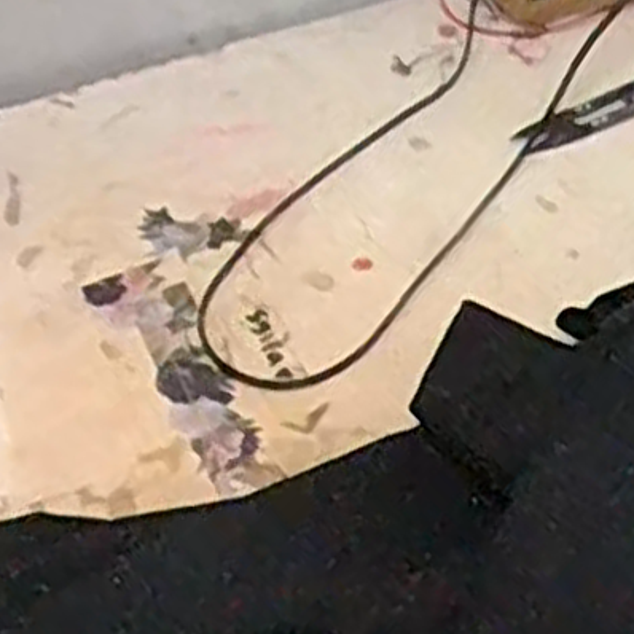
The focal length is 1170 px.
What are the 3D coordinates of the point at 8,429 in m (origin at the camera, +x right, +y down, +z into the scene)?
(-0.128, 0.046, 0.507)

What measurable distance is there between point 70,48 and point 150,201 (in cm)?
14.8

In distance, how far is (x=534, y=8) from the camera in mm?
675

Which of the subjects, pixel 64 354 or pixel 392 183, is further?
pixel 392 183

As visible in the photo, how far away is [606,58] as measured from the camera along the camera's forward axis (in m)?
0.637

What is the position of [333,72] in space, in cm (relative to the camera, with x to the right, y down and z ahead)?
(0.9, -14.0, 66.5)

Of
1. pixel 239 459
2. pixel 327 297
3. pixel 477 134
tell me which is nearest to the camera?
pixel 239 459

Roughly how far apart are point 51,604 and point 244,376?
0.127m

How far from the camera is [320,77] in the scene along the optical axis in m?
0.662

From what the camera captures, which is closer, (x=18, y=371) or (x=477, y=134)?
(x=18, y=371)

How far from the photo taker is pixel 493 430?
440 mm

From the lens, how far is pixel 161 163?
62.2 centimetres

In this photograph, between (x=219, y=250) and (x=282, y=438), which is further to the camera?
(x=219, y=250)

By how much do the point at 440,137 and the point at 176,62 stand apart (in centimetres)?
16.5

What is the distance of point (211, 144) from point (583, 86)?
20.5cm

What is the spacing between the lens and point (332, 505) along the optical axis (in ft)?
1.417

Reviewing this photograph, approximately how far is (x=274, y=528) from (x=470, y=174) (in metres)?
0.235

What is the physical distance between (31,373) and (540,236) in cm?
24.2

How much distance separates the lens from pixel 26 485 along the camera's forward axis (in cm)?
48.6

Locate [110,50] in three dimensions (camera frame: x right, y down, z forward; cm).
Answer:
(-12.2, -15.8, 69.7)

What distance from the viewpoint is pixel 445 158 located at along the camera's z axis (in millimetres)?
603

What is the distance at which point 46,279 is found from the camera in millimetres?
570

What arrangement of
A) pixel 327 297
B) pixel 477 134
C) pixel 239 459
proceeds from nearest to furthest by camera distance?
pixel 239 459
pixel 327 297
pixel 477 134
